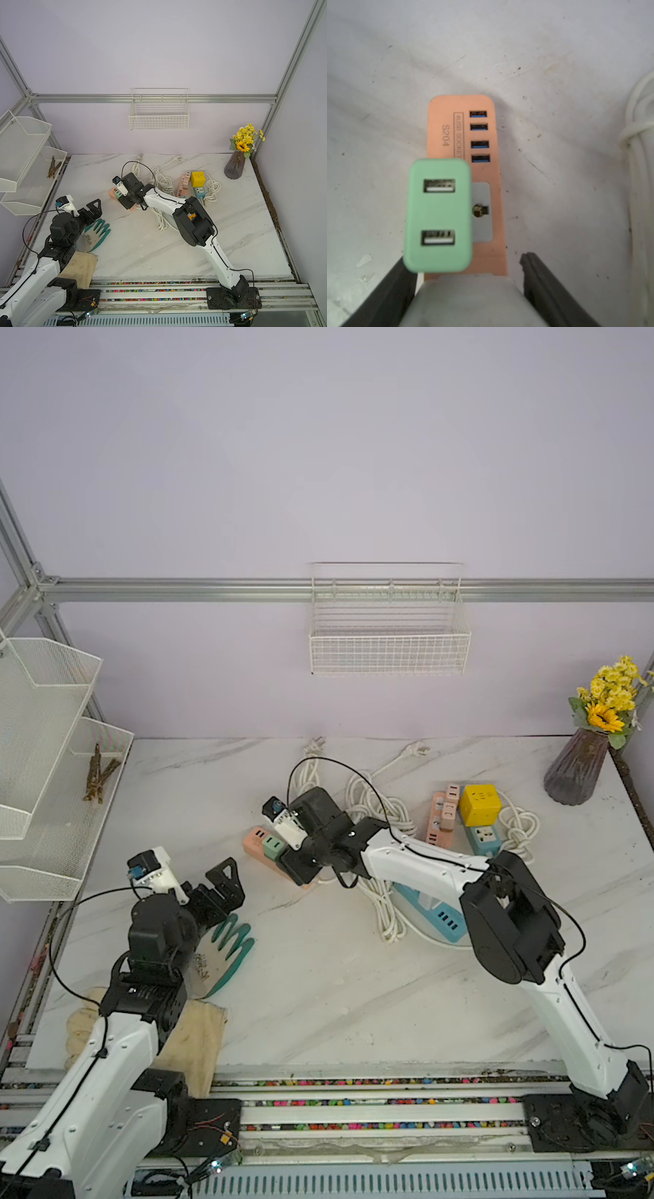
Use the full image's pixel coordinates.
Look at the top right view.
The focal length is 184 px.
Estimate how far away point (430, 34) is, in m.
0.18
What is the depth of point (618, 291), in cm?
13.2
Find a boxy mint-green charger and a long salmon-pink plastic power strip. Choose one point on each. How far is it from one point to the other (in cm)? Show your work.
Boxy mint-green charger: at (438, 213), depth ≈ 7.0 cm
Long salmon-pink plastic power strip: at (438, 113), depth ≈ 12.8 cm
Gap across the image ≈ 5.0 cm
Depth gap = 12.8 − 7.0 = 5.8 cm
Total distance = √(gap across the image² + depth gap²) = √(5.0² + 5.8²) = 7.7 cm
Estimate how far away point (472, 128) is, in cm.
12.8
